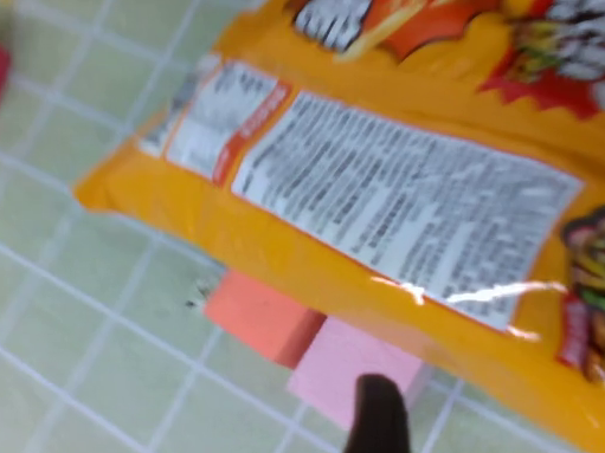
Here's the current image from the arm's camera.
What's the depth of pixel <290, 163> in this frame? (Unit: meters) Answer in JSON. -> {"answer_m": 0.221}
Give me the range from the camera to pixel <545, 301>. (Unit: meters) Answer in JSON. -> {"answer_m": 0.169}
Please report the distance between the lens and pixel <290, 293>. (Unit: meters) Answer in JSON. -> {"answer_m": 0.231}
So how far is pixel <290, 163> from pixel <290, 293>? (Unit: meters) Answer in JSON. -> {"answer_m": 0.042}
